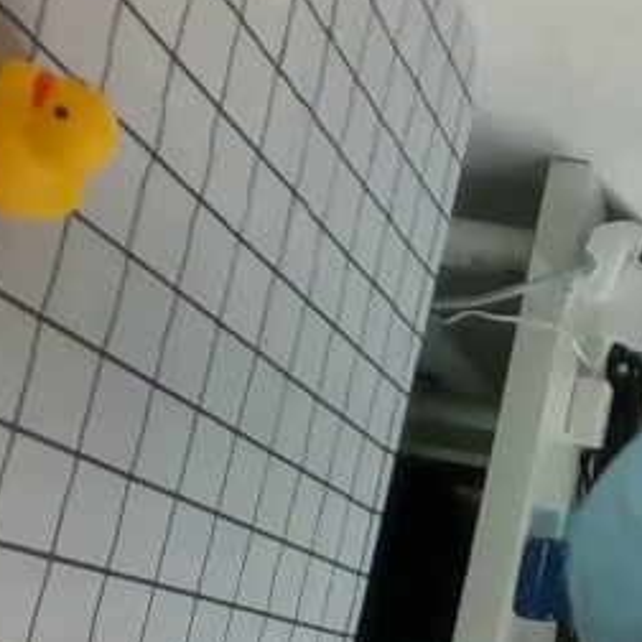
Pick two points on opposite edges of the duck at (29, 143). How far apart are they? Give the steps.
True size ≈ 4.7 cm
Edge pixels: (4, 215), (55, 71)
Apparent size = √((55 − 4)² + (215 − 71)²) = 153 px
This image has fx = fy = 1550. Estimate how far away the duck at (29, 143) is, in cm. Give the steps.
Depth = focal length × true size / apparent size = 1550 × 4.7 / 153 = 47.6 cm
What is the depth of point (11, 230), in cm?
48.9
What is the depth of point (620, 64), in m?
0.990
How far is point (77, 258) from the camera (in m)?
0.532
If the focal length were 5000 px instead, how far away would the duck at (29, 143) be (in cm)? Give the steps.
Depth = focal length × true size / apparent size = 5000 × 4.7 / 153 = 153.6 cm
